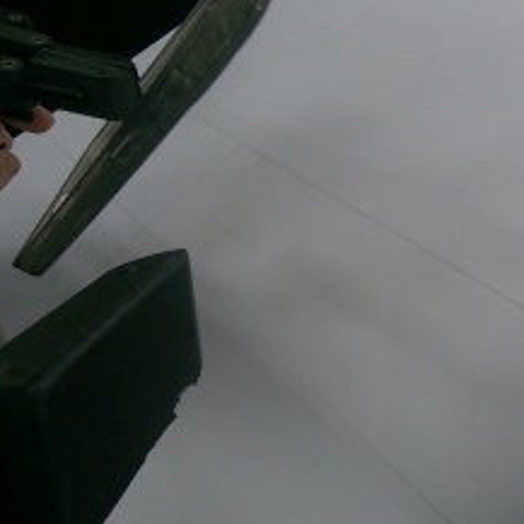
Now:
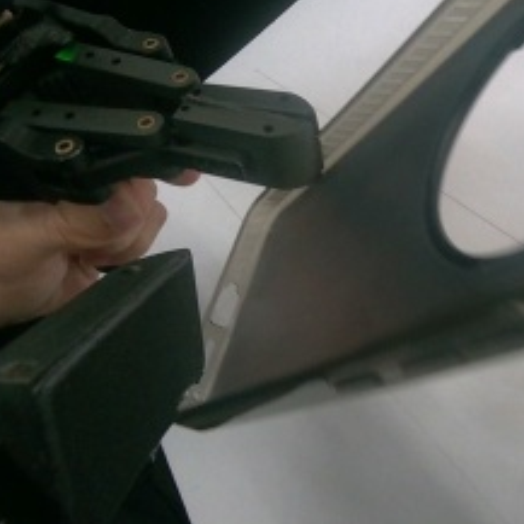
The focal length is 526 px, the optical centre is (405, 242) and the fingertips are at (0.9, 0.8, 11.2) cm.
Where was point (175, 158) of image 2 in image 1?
[30, 90]
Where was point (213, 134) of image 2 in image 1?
[60, 75]
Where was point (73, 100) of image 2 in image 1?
out of view
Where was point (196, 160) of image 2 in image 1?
[47, 92]
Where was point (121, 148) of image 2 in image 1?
out of view
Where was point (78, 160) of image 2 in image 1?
out of view
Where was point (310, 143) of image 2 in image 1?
[132, 85]
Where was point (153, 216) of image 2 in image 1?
[8, 164]
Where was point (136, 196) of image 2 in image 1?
out of view
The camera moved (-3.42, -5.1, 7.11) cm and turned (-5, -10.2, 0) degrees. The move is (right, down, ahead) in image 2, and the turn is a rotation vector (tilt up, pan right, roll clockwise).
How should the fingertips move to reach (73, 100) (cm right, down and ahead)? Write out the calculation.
In image 1: out of view, so can't triangulate
Depth by eye ≈ 16.2 cm
Right of the camera = (x - centre x) * depth / focal length = (73 - 405) * 16.2 / 526 = -10.2 cm
Down from the camera = (y - centre y) * depth / focal length = (100 - 242) * 16.2 / 526 = -4.4 cm
Offset = (right, down, depth) - fingertips = (-10.2, -4.4, 16.2) - (0.9, 0.8, 11.2) = (-11.1, -5.2, 5.0) cm
Is that point where the fingertips would close? no
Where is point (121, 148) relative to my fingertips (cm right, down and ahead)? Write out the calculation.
In image 1: out of view, so can't triangulate
Depth by eye ≈ 14.8 cm
Right of the camera = (x - centre x) * depth / focal length = (121 - 405) * 14.8 / 526 = -8.0 cm
Down from the camera = (y - centre y) * depth / focal length = (148 - 242) * 14.8 / 526 = -2.6 cm
Offset = (right, down, depth) - fingertips = (-8.0, -2.6, 14.8) - (0.9, 0.8, 11.2) = (-8.9, -3.4, 3.6) cm
Is that point where the fingertips would close? no
